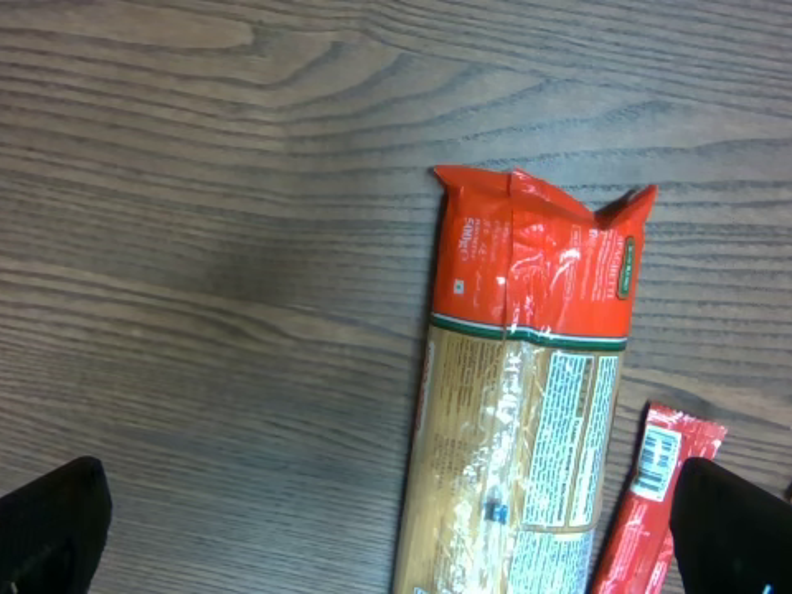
[request] From the wrist camera, does the red stick sachet at x=683, y=438 show up left or right of the gripper? Tell me briefly.
[reply] Right, as far as I can tell.
[request] What's the approach distance from the fingertips to the red stick sachet at x=683, y=438? In cm, please. Tell me briefly.
[reply] 11.9 cm in the pointing direction.
